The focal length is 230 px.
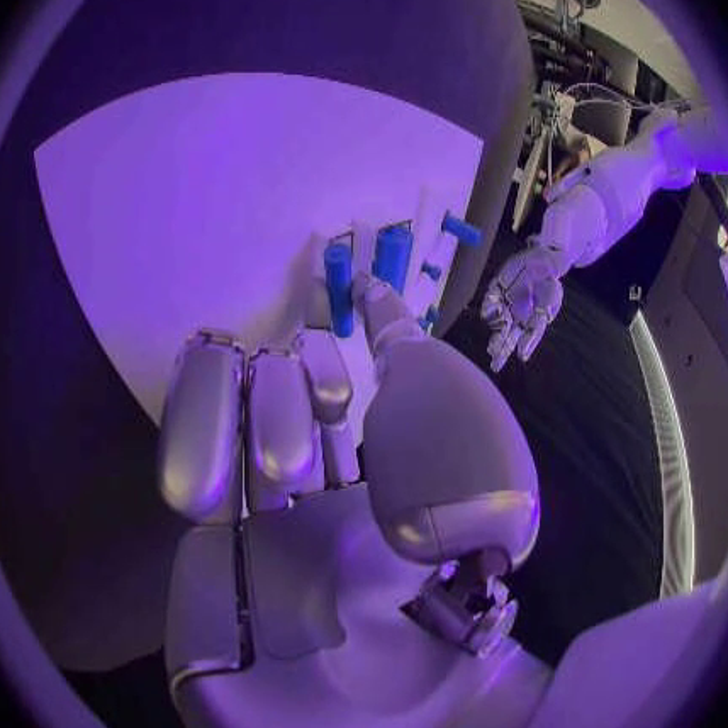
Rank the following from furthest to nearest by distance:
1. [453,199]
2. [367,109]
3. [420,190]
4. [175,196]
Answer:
[453,199]
[420,190]
[367,109]
[175,196]

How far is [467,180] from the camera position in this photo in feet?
0.801

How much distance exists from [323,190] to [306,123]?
0.032 metres

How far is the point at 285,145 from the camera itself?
0.082m

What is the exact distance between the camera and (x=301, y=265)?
12.3 centimetres

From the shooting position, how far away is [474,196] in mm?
288

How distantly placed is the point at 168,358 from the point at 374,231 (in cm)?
12.7

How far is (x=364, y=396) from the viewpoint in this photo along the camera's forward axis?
0.934ft

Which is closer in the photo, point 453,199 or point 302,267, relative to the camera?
point 302,267

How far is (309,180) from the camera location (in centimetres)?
10.0

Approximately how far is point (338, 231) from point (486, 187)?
346 mm

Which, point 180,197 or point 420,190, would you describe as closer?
point 180,197

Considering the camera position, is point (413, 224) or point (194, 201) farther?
point (413, 224)

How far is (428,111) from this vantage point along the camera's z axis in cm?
13.5

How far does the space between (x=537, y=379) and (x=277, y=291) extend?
1337 millimetres

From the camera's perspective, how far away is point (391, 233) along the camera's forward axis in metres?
0.137

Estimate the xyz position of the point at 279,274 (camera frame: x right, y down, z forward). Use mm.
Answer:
(-46, -39, 114)

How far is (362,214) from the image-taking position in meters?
0.140

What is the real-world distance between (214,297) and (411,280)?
0.194 m

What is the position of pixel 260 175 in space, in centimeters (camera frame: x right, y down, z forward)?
(-4.5, -6.6, 8.1)

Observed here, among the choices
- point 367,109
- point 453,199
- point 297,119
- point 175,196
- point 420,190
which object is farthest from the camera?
point 453,199

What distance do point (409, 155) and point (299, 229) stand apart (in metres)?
0.106

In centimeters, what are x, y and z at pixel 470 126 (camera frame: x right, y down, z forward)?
(12.5, -21.8, 19.1)
